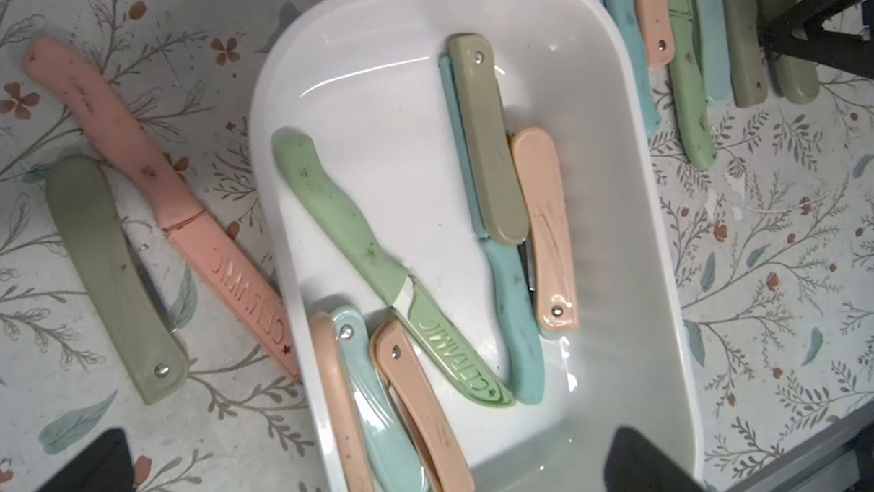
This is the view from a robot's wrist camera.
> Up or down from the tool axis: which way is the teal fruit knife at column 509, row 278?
down
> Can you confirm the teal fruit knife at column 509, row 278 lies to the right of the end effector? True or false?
true
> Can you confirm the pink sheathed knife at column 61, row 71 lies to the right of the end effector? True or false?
false
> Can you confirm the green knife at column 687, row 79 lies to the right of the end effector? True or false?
true
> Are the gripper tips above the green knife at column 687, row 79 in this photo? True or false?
false
